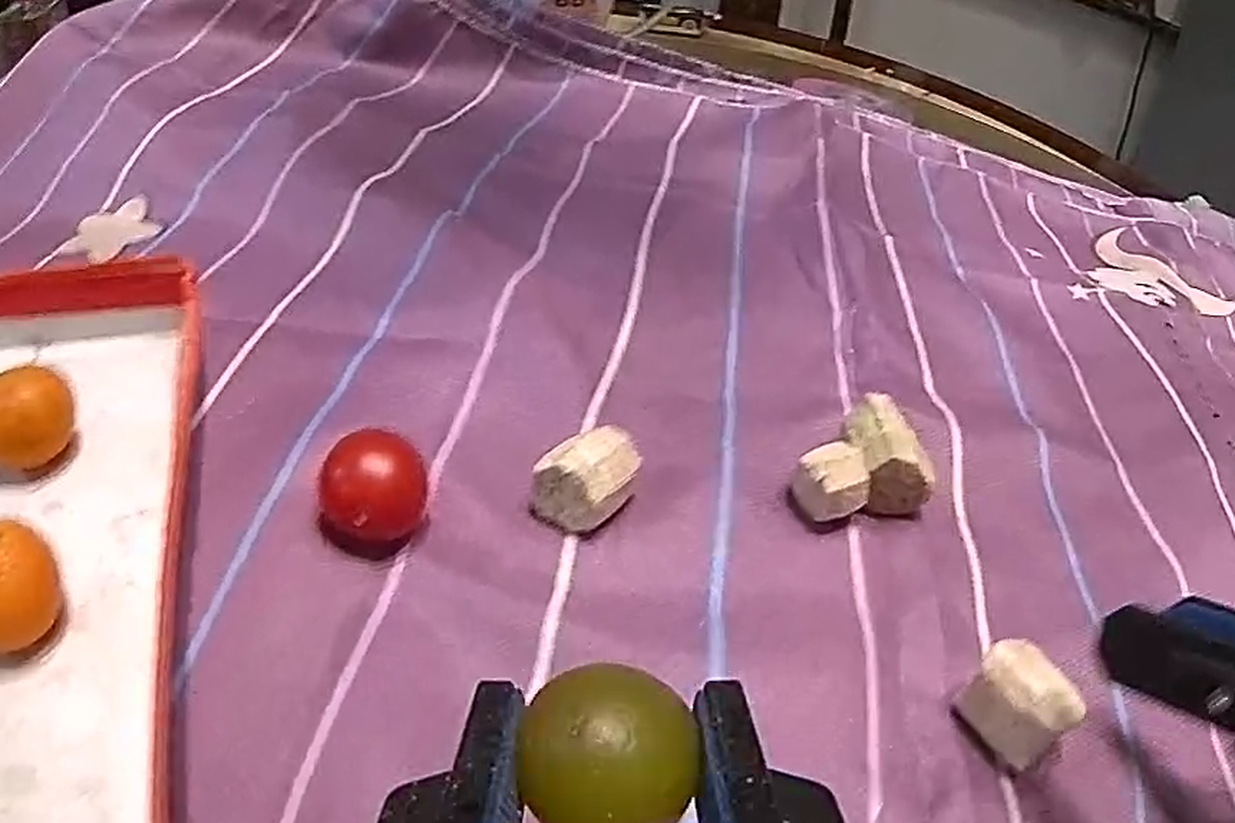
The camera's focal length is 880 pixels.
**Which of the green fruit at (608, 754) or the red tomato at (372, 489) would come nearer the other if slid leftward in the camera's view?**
the green fruit

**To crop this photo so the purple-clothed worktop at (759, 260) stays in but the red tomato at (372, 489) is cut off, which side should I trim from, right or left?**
left

